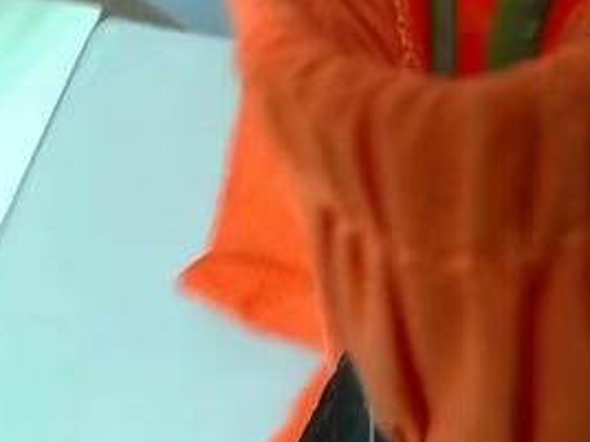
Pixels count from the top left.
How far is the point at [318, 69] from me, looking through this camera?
63 millimeters or so.
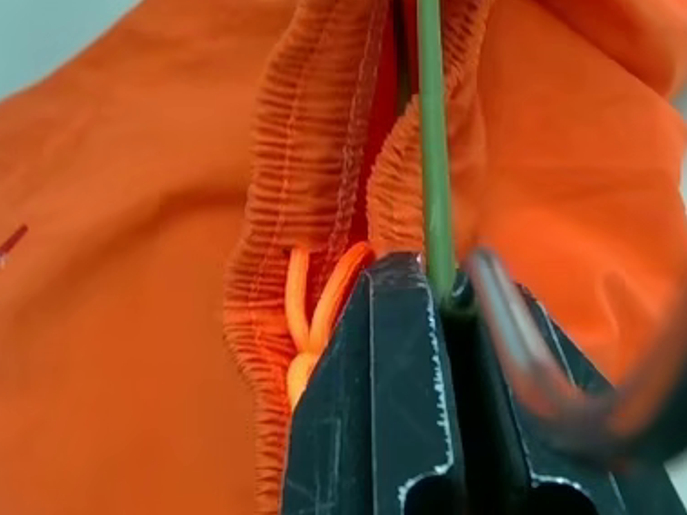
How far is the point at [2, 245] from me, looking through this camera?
222 millimeters or so.
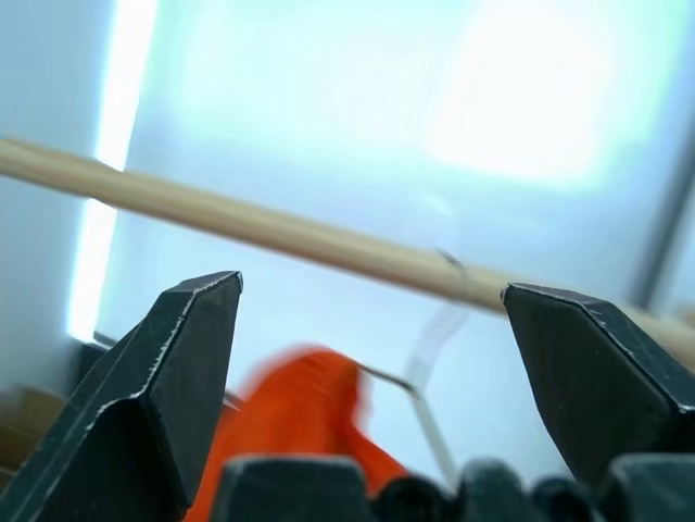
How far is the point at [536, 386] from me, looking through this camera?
91 millimeters or so.
